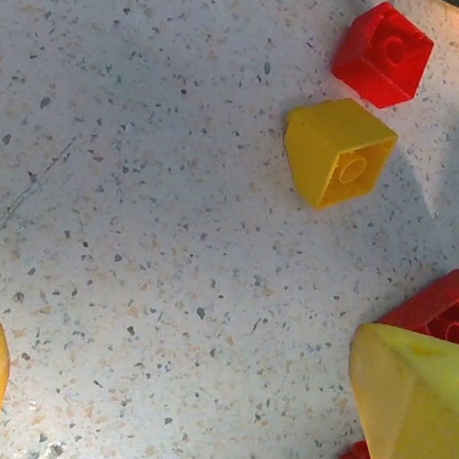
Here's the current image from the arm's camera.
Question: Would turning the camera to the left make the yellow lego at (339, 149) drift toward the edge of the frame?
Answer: yes

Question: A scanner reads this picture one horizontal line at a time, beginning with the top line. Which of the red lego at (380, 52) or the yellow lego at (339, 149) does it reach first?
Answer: the red lego

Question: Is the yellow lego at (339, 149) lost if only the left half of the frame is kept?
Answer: yes

